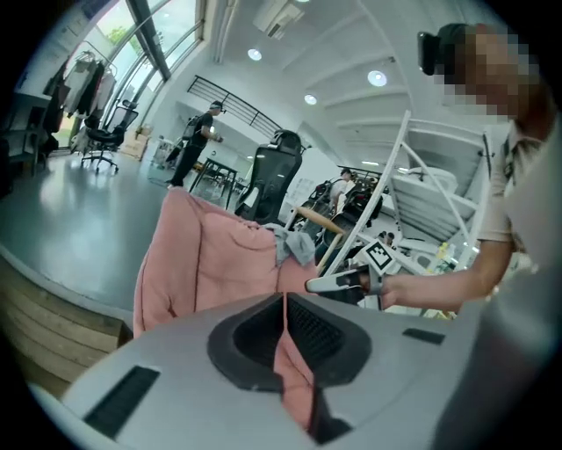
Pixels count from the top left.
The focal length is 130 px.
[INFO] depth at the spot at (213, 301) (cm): 40.6
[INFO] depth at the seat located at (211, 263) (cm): 41.1
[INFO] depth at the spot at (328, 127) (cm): 656.2
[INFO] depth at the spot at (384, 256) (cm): 25.3
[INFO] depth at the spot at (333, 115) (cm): 579.7
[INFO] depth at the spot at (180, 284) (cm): 29.8
